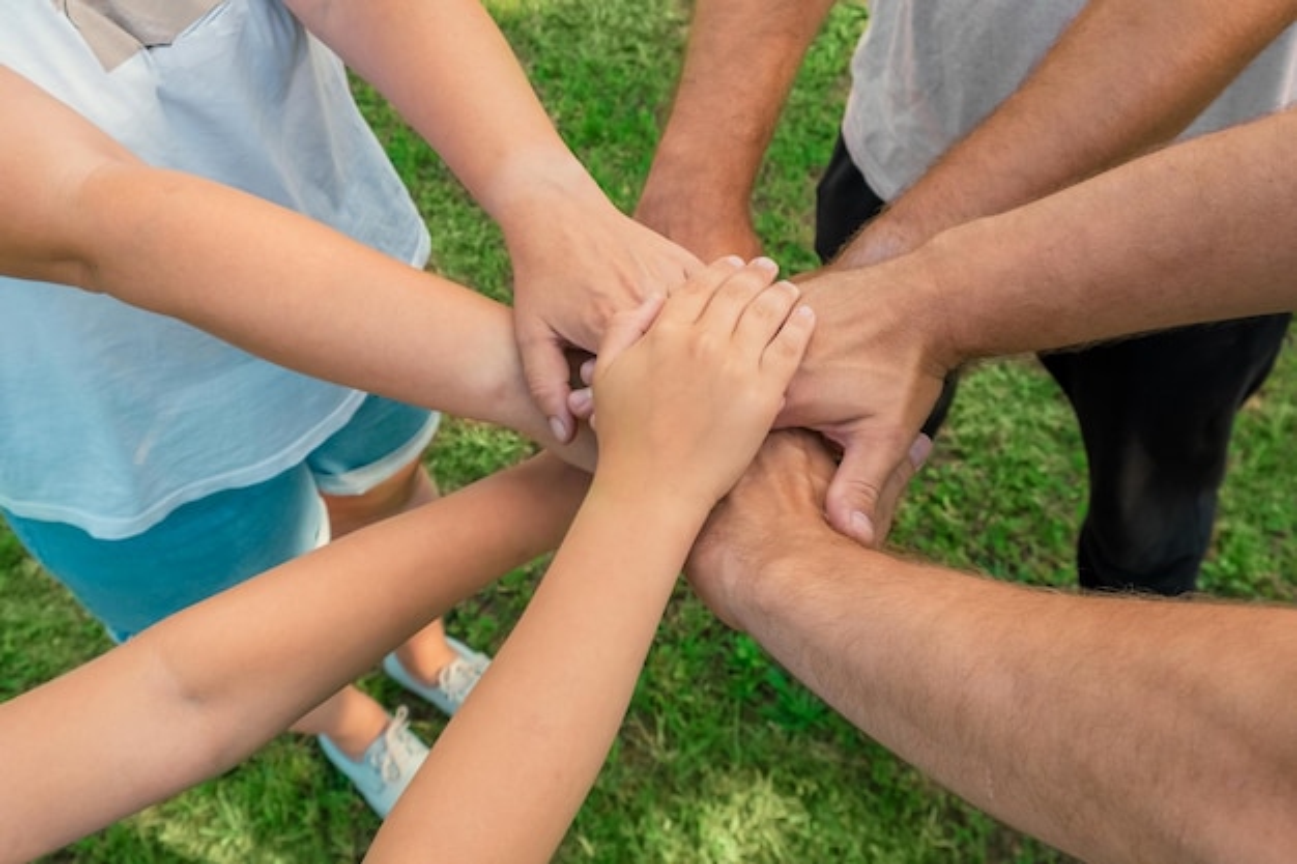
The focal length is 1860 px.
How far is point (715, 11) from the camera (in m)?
1.743
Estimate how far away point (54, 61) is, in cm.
143.6
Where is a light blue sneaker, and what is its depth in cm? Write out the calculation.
Location: (382, 763)
Opposite edges: (357, 786), (413, 736)
Size in the image = sqrt((413 - 357)^2 + (786 - 736)^2) = 75 px
Physical size: about 8.5 cm
Distance = focal length * physical size / size in the image = 1860 * 8.5 / 75 = 210.8 cm
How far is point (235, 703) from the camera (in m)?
1.417
